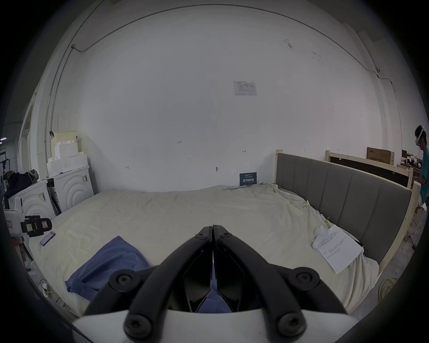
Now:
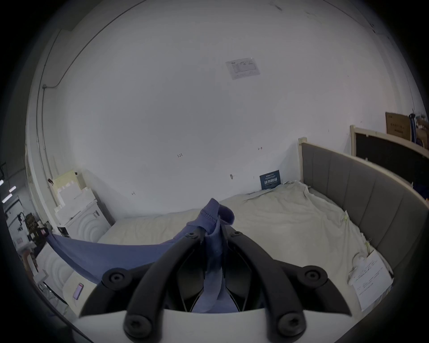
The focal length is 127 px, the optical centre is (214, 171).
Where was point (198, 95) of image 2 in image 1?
[206, 100]
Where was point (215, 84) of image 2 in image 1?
[221, 95]
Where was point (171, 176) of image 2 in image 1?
[166, 158]
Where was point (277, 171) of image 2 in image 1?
[255, 173]
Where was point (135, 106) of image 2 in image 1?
[154, 93]
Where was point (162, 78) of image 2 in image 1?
[182, 79]
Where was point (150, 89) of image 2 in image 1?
[170, 84]
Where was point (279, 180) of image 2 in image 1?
[255, 180]
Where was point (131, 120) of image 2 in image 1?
[146, 104]
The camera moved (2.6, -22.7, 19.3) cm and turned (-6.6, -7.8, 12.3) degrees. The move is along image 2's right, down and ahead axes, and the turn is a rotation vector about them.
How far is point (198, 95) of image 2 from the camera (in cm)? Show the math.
Same point in image 1: (206, 100)
Lens distortion: too large to triangulate
Depth ~ 82.2 cm
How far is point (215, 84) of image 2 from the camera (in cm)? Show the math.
Same point in image 1: (221, 95)
Lens distortion: too large to triangulate
Depth ~ 79.1 cm
